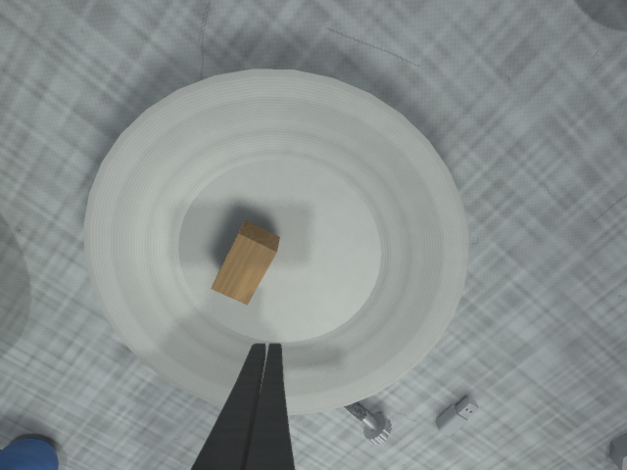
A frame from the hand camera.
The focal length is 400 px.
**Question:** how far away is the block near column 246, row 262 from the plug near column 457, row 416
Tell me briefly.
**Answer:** Straight line: 7.0 inches.

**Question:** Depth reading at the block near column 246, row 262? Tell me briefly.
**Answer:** Around 8.3 inches.

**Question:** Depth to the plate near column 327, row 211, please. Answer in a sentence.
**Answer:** It's 8.7 inches away.

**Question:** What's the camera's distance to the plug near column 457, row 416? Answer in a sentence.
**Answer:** Its depth is about 10.6 inches.

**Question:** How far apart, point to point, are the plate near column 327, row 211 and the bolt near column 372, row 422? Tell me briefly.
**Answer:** 5.9 inches or so.

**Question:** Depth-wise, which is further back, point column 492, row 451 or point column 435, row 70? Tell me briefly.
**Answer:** Farther: point column 492, row 451

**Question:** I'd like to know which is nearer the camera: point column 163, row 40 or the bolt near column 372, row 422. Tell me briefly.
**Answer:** point column 163, row 40

